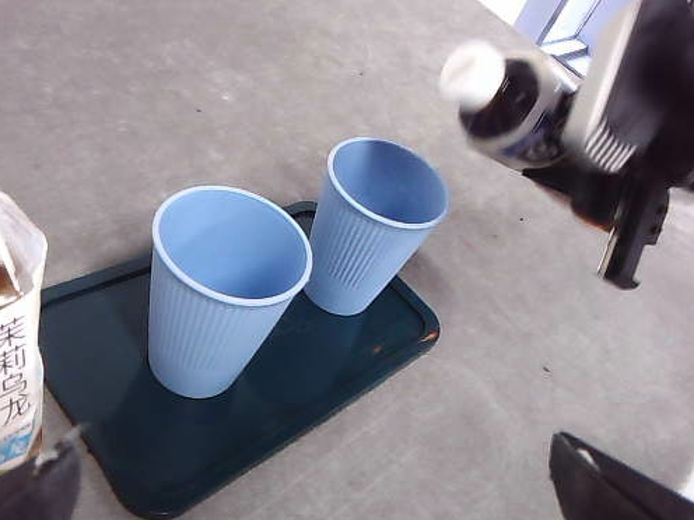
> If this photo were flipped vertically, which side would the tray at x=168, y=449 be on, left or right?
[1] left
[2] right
1
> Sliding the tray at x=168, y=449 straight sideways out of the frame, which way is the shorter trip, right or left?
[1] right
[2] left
2
